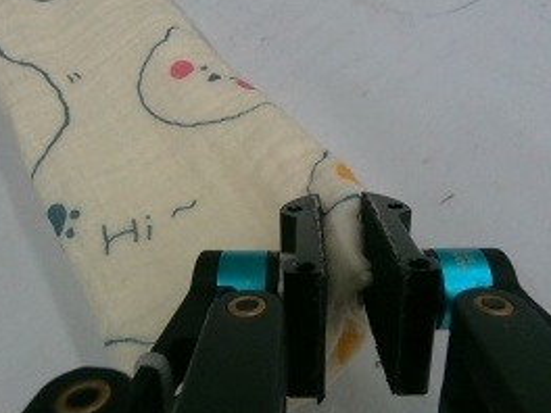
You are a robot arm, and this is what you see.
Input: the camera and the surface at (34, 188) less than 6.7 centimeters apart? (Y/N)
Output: N.
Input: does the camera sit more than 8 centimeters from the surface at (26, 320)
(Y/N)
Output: Y.
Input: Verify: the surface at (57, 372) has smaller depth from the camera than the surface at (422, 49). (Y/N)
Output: Y.
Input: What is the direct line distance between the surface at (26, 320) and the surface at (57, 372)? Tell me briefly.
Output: ~2.3 centimeters
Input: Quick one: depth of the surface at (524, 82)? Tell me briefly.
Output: Roughly 14.6 centimeters.
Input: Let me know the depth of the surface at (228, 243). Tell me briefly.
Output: The depth is 11.7 centimeters.
